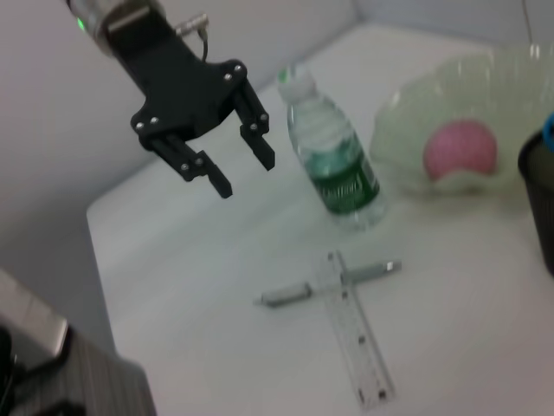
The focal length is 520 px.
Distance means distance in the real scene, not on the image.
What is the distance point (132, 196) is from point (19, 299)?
118.4cm

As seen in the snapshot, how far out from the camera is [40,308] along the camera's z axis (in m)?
1.853

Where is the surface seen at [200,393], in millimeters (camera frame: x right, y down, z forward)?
(-73, 163, 468)

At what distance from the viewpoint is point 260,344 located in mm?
478

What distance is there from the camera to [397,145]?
1.813 feet

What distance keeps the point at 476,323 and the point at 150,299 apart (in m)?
0.364

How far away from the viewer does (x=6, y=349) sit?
141.0 cm

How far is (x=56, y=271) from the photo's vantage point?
0.932 m

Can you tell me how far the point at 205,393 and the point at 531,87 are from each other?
438 millimetres

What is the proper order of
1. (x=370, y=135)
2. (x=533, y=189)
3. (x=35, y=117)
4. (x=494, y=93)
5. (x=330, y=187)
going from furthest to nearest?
(x=35, y=117)
(x=370, y=135)
(x=494, y=93)
(x=330, y=187)
(x=533, y=189)

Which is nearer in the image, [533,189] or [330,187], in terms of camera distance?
[533,189]

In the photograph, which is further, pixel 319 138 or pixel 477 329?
pixel 319 138

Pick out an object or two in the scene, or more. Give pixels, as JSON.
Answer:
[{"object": "clear bottle", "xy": [335, 162]}]

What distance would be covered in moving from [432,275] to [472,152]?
11.7cm

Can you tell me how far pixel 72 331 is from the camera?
6.267 feet

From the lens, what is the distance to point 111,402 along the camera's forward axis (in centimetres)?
154.7

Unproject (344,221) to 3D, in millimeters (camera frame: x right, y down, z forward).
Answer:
(61, 12, 526)

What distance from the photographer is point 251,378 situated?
45.4cm
